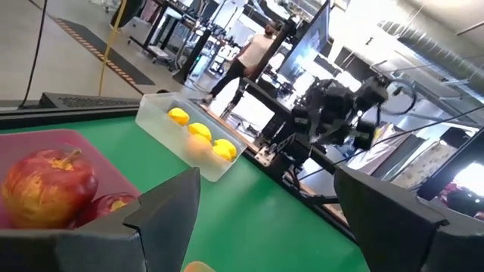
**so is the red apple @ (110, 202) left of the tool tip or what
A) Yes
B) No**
A) Yes

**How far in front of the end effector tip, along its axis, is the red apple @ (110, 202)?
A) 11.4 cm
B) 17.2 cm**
A) 11.4 cm

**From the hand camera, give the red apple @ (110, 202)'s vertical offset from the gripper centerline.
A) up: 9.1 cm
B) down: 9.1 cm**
B) down: 9.1 cm

